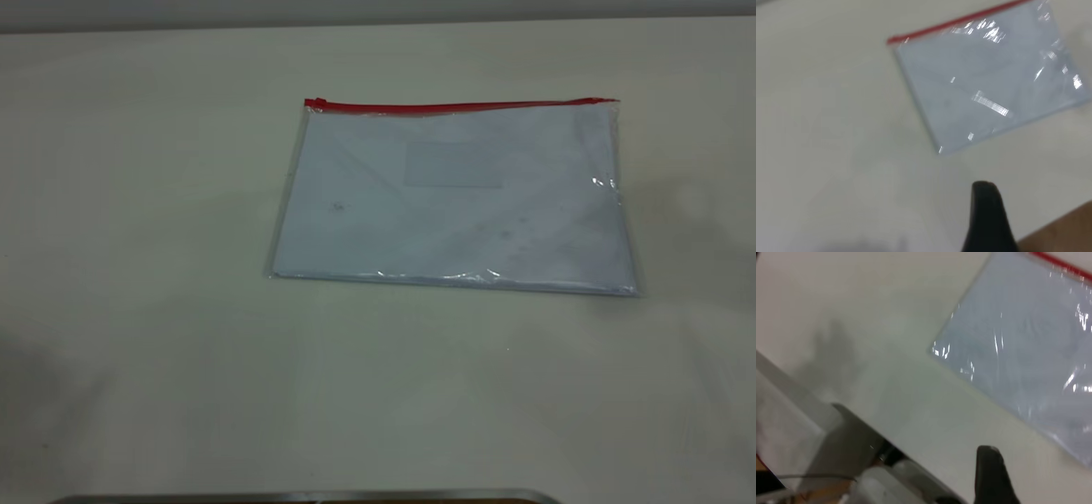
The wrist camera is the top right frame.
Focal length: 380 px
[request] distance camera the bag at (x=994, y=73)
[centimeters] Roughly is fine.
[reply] Close to 55 centimeters.
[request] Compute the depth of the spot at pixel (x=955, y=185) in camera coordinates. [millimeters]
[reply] Roughly 516 millimeters from the viewpoint.
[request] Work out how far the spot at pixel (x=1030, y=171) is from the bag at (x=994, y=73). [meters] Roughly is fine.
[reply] Just about 0.15 meters.
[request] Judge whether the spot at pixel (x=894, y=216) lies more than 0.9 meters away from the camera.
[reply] nope
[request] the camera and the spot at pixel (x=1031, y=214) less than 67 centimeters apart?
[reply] yep
